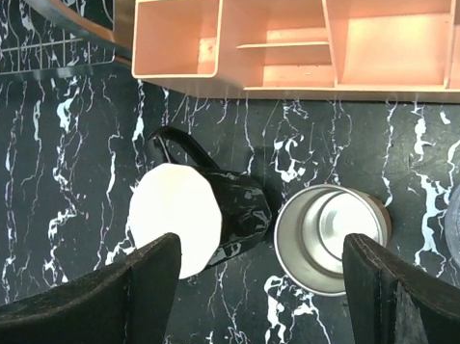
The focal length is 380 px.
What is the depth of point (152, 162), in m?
0.42
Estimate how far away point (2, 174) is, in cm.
53.0
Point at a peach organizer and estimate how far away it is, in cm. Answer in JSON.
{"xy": [227, 29], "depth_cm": 28.6}
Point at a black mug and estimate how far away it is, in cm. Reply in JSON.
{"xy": [239, 194], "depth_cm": 30.0}
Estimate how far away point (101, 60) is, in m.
0.45
